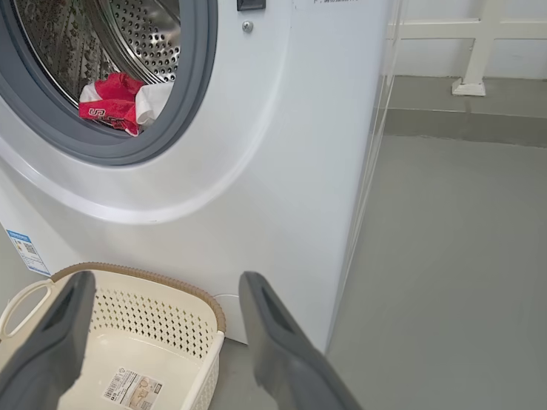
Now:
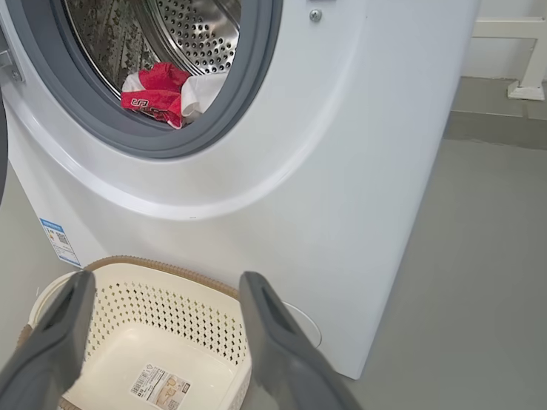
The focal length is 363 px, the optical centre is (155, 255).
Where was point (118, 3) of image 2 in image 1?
[74, 15]
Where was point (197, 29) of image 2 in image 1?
[153, 39]
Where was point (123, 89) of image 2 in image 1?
[80, 100]
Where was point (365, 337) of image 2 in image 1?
[321, 326]
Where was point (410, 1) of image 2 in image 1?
[327, 12]
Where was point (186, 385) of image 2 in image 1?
[158, 385]
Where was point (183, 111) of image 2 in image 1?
[138, 119]
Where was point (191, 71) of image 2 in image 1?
[149, 79]
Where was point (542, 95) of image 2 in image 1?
[483, 90]
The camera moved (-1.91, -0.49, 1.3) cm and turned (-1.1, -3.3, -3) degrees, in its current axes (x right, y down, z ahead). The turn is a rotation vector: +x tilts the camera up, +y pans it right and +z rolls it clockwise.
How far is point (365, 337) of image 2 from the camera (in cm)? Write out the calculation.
Same point in image 1: (321, 326)
Lens distortion: small
Without the rotation = (321, 326) rotated by (1.1, 3.3, 3) degrees = (342, 330)
Shift in x = 342 - 365 = -23 px
Pixels from centre = 342 - 155 = 187 px
Depth = (focal length * move right - pixels from centre * move ahead) / shift = (363 * (-1.91) - 187 * 1.3) / (-23) = (-693.33 - 243.1) / (-23) = -936.43 / (-23) = 40.7 cm
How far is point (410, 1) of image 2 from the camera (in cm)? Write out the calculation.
Same point in image 1: (327, 12)
Lens distortion: too large to triangulate
Depth: about 21.2 cm
